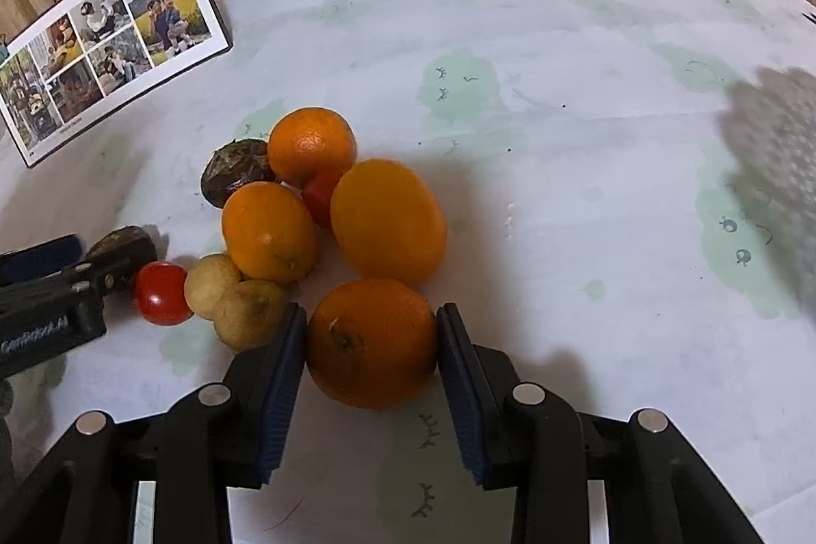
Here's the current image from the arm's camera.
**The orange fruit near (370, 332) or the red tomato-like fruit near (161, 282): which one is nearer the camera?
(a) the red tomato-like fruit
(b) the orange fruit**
b

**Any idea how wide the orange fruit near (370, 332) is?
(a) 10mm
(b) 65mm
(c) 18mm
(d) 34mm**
d

